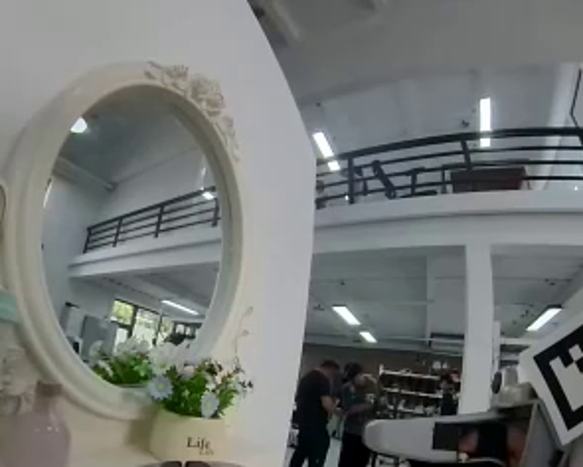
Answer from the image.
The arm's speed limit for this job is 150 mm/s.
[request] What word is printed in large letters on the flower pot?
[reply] Life
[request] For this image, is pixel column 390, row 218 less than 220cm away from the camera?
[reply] no
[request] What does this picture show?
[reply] An oval mirror with a cream frame hangs on a white wall beside a pot of flowers, with people standing in a large room with a railed upper level behind.
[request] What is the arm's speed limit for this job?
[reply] 150 mm/s
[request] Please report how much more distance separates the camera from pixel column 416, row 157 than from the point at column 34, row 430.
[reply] 348cm
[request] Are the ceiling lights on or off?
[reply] They are on
